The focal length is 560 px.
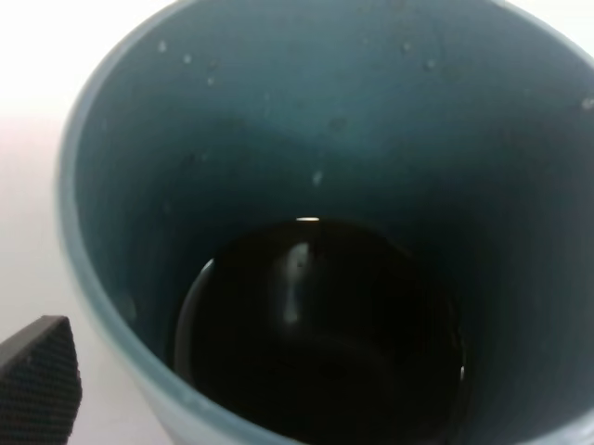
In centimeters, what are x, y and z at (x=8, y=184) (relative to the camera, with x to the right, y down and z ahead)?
(-10.1, -1.3, 19.9)

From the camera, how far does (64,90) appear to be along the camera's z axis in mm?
228

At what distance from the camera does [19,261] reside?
183mm

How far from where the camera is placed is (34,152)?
209 mm

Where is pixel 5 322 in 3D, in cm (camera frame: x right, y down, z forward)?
(-8.8, 3.0, 17.1)

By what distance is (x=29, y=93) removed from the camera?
224 mm

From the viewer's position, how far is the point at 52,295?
178mm

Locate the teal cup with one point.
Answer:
(187, 139)

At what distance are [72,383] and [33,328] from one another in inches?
0.63

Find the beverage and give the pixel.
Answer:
(325,335)

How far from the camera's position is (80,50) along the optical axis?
0.243m

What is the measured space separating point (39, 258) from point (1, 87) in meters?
0.081

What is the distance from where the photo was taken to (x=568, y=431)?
0.110 metres

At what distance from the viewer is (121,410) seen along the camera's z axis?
16.1 cm
